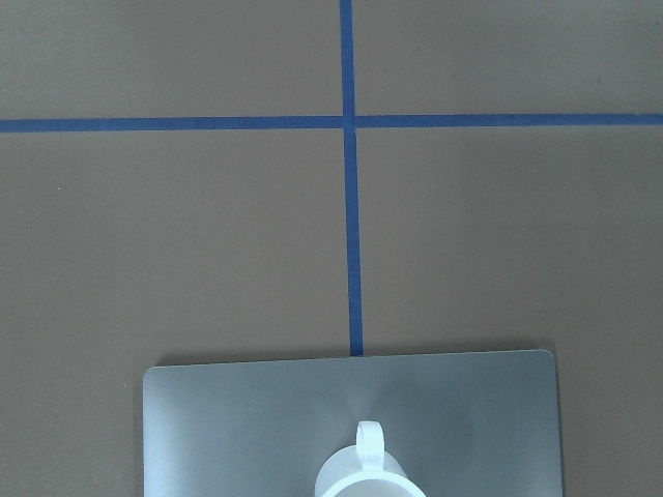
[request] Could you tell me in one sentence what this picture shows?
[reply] A grey-brown surface is crossed by two blue lines, with a flat silvery-grey panel at the bottom holding a partly visible white cup with a handle.
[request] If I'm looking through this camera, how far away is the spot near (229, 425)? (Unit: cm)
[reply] Looks like 34.5 cm.
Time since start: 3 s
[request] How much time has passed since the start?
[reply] 3 seconds
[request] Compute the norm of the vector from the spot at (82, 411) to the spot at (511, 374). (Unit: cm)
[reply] About 31.8 cm apart.
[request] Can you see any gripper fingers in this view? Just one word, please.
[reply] No
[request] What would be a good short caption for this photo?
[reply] A white cup on a flat grey panel below crossing blue lines.
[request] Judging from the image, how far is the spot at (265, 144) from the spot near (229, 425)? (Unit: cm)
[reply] roughly 21.1 cm
